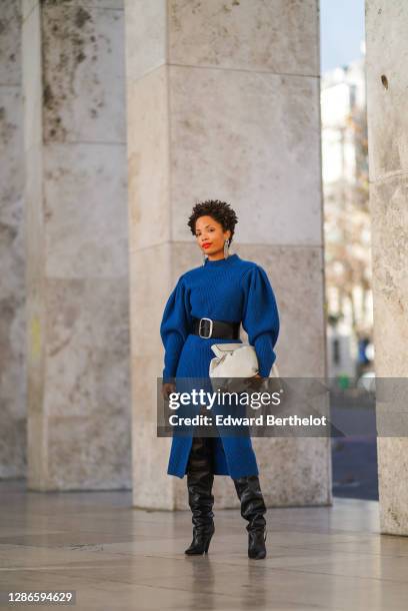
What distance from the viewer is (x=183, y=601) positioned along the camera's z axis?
19.2 ft

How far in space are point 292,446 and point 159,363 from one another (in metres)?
1.39

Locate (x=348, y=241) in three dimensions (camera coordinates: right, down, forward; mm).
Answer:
(5934, -2649, 53656)

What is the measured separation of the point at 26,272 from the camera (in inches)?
600

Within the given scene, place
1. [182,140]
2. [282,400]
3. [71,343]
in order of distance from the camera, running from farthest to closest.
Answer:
[71,343], [182,140], [282,400]

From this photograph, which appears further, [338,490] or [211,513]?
[338,490]

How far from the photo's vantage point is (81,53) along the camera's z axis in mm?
14445

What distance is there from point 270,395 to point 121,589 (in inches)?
64.0

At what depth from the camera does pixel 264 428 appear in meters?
7.49

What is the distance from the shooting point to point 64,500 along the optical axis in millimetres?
12859

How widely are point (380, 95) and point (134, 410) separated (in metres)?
4.32

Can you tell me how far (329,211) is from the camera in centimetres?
5428

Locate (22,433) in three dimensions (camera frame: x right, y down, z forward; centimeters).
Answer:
(-233, 165, 1675)

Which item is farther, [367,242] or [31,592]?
[367,242]

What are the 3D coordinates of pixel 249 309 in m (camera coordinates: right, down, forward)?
(0.26, 0.03, 7.54)

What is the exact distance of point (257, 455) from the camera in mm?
11414

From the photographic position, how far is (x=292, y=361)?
1162 cm

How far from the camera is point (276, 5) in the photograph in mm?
11828

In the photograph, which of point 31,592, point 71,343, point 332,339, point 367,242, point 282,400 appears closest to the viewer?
point 31,592

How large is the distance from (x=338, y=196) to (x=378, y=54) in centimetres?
4760

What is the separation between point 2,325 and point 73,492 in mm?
3390

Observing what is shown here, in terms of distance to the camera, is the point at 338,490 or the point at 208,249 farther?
the point at 338,490

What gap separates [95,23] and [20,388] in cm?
488
